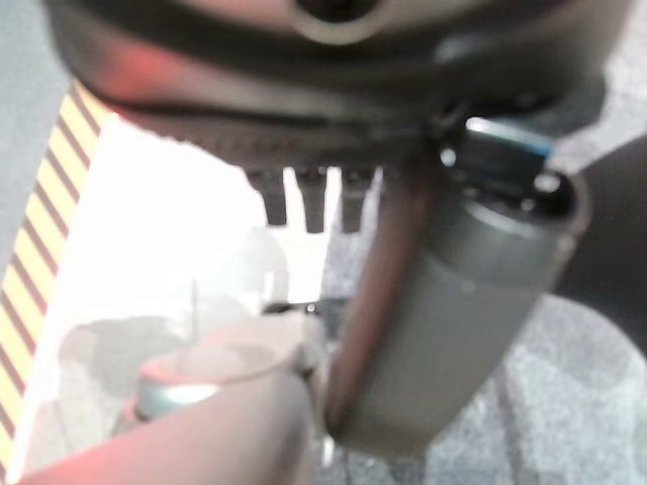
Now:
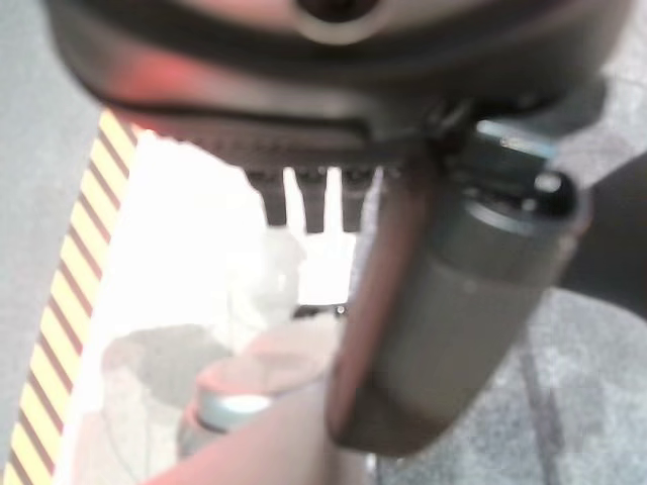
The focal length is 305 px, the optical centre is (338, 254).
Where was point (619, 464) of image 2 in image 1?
[585, 460]
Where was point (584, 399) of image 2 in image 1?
[552, 396]
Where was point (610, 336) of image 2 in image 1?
[576, 334]
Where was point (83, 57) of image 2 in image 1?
on the gripper
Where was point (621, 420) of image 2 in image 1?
[587, 417]
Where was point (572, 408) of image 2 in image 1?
[540, 405]
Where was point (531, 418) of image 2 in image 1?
[500, 416]
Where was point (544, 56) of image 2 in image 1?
on the gripper
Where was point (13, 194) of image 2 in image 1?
out of view
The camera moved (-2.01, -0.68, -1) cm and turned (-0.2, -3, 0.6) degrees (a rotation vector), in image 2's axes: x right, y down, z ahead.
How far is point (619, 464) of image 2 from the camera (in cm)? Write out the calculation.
In image 1: (585, 460)
Lens distortion: small
With the camera's turn undone = (585, 460) rotated by (0.2, 3, -0.6) degrees = (614, 465)
Disparity in x = 614 − 619 = -5 px, too small to triangulate
Depth ≈ 49.1 cm
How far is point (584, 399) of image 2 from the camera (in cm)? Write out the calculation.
In image 1: (552, 396)
Lens distortion: small
With the camera's turn undone = (552, 396) rotated by (0.2, 3, -0.6) degrees = (578, 398)
Disparity in x = 578 − 584 = -6 px, too small to triangulate
Depth ≈ 50.4 cm
